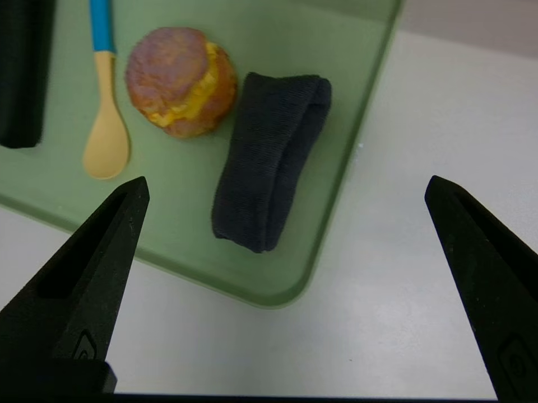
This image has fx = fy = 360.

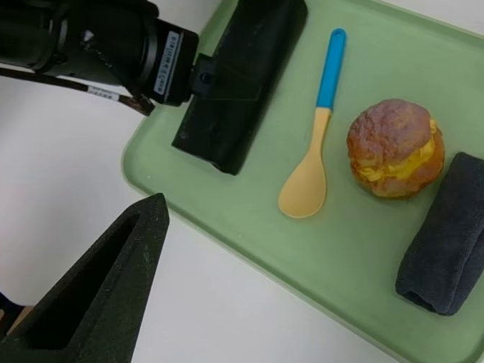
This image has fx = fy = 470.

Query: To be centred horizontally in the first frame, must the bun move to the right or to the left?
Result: right
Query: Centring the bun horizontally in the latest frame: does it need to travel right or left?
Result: left
